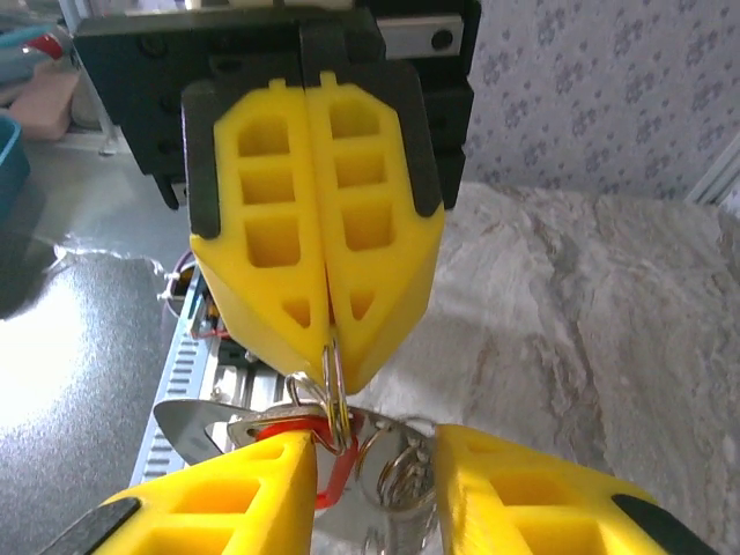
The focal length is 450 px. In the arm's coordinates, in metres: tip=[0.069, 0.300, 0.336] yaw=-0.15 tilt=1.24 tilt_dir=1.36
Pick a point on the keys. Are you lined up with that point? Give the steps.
Keys: pixel (268, 423)
Spot straight below the gripper: (373, 458)
Offset right in the image ≈ -0.023 m
Offset up in the image ≈ 0.005 m
Image right, in the arm's axes = (cos(yaw), sin(yaw)) = (cos(-0.15), sin(-0.15)) = (0.989, -0.149)
Image up, in the arm's axes = (-sin(yaw), cos(yaw)) = (0.149, 0.989)
Move = offset right * image right + offset up * image up = -0.023 * (0.989, -0.149) + 0.005 * (0.149, 0.989) = (-0.022, 0.008) m
Target = tip + move = (0.069, 0.300) + (-0.022, 0.008) = (0.047, 0.308) m
Length of the move = sqrt((-0.022)^2 + 0.008^2) = 0.023 m
Lined up (within 0.02 m)? 0.023 >= 0.02, so no
